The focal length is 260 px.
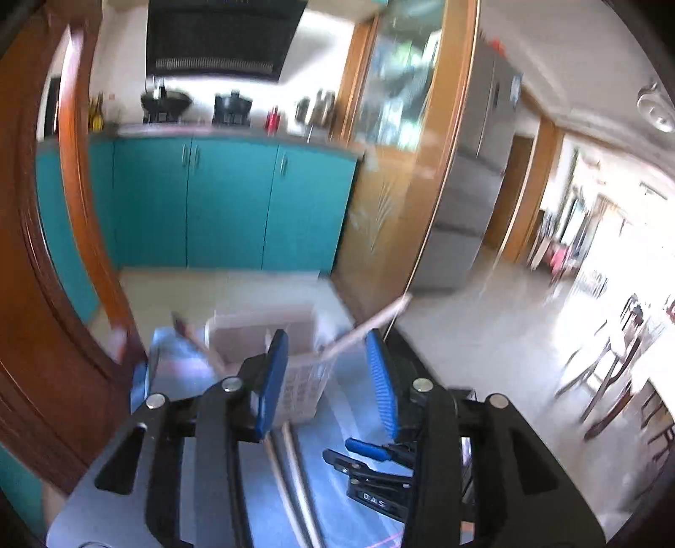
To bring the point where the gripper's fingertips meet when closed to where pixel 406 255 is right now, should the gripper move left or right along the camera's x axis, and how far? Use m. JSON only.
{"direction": "right", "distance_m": 0.300}

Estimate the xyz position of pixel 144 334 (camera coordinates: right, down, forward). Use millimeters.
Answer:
(-758, 261, 864)

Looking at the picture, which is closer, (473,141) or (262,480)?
(262,480)

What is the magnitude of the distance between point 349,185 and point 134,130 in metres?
1.14

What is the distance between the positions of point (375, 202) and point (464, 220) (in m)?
0.75

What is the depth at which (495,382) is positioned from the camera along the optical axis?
3.536 ft

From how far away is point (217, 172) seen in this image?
42.15 inches

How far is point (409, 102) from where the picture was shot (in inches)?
35.51

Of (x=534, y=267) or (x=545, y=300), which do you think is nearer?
(x=545, y=300)

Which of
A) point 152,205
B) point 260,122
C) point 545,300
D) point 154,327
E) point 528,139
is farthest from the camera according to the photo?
point 528,139

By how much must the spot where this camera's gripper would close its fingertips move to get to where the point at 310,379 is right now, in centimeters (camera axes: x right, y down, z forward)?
(-1.8, 8.3, 13.7)

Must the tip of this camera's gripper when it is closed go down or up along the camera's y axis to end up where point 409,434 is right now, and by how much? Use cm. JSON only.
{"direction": "down", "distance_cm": 1.7}

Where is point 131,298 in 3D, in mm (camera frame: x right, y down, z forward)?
(-959, 132, 1007)

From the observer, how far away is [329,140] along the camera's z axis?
1.58 m

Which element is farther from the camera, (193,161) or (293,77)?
(293,77)

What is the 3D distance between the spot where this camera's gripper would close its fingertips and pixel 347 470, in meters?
0.17

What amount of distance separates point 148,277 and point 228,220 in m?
0.56

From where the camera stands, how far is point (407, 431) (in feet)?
0.22

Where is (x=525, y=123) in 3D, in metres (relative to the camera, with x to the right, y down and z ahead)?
(3.047, -2.268, 2.573)

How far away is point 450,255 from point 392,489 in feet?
5.42

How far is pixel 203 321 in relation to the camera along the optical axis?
1.04 meters

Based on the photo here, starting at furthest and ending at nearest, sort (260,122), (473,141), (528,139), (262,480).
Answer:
(528,139), (260,122), (473,141), (262,480)

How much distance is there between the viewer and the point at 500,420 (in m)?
0.06

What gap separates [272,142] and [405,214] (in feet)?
2.26

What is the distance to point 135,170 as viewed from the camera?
0.91m

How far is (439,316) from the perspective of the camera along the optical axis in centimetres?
152.4

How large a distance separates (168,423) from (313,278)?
151.9cm
